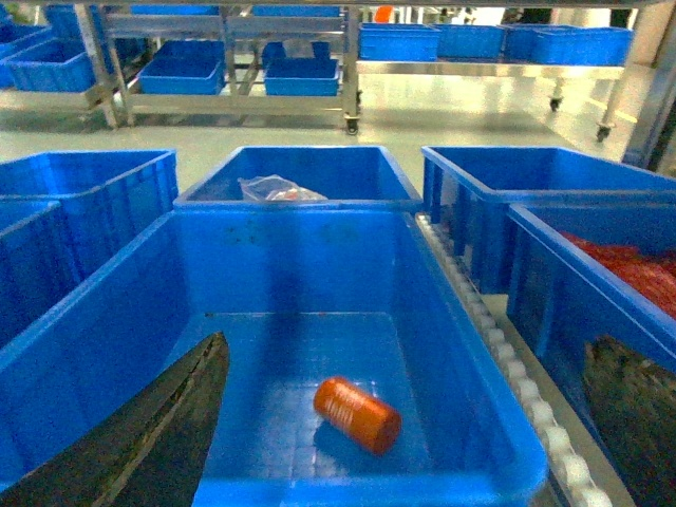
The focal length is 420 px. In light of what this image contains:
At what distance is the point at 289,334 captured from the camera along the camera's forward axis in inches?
22.88

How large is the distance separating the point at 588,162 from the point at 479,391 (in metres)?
0.801

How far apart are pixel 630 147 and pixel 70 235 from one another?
104.9 cm

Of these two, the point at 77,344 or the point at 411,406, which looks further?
the point at 411,406

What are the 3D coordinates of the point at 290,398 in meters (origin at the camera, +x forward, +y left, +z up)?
(0.479, 0.062, -0.155)

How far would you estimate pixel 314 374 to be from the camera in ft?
1.694

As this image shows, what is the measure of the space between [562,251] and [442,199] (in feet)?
1.491

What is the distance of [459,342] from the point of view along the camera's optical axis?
0.309 m

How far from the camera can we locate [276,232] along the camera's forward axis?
0.572 m

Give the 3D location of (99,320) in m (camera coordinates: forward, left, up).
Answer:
(0.365, 0.214, -0.051)

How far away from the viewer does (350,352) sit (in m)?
0.554

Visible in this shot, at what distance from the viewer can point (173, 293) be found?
1.743ft

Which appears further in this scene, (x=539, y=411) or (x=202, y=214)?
(x=202, y=214)

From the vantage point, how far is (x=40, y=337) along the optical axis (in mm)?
295

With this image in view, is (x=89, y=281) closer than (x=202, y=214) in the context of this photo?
Yes

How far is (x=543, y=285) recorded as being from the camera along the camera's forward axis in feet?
1.639

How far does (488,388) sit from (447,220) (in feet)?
2.099

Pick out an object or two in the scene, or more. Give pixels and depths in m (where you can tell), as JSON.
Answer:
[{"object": "clear bag", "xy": [277, 190]}, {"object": "crate", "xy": [301, 174], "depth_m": 0.971}]
